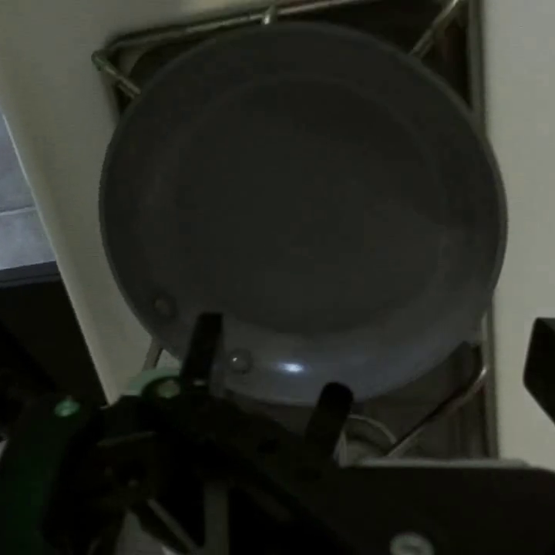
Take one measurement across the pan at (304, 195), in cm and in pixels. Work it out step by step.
True span ≈ 20.3 cm
Opposite edges: (102, 229), (503, 195)
Apparent span = √((503 − 102)² + (229 − 195)²) = 402 px
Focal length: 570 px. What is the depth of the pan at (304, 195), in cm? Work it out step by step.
Depth = focal length × true span / apparent span = 570 × 20.3 / 402 = 28.8 cm
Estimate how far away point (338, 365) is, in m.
0.337
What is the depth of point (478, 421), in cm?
43.5
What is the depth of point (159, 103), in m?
0.273
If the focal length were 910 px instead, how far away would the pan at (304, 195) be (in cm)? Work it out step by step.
Depth = focal length × true span / apparent span = 910 × 20.3 / 402 = 46.0 cm
